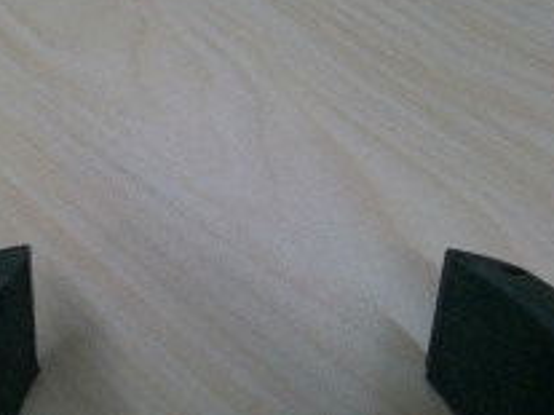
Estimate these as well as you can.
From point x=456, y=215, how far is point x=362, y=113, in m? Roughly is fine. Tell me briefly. Measured point to point, point x=456, y=215 and point x=362, y=113 are 0.03 m apart.
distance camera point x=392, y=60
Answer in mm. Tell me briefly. Point x=392, y=60 has a depth from the camera of 152 mm.
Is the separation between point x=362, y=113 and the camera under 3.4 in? nope
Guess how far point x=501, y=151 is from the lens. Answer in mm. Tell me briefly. Point x=501, y=151 has a depth from the camera of 141 mm.
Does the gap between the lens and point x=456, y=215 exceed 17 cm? nope
